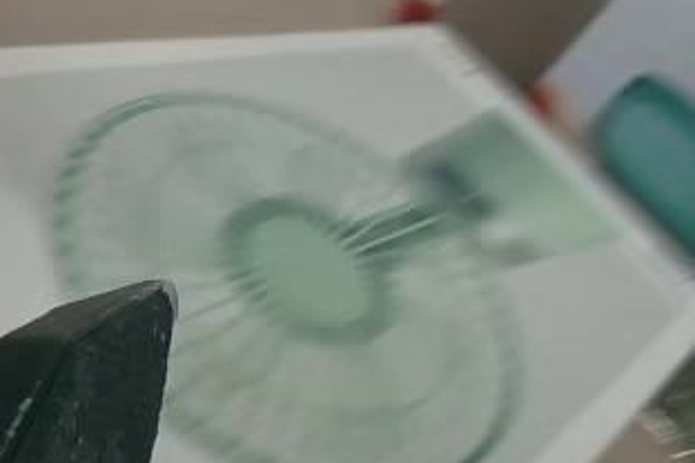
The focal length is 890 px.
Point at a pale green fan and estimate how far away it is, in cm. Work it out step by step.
Position in the image: (348, 337)
Edge pixels: (61, 172), (509, 420)
Size in pixels = √((509 - 61)² + (420 - 172)²) = 512 px
Actual size ≈ 11.3 cm
Distance from the camera = focal length × actual size / size in pixels = 890 × 11.3 / 512 = 19.6 cm
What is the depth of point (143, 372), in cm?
9.1
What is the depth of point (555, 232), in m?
0.280
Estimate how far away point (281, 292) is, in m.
0.192
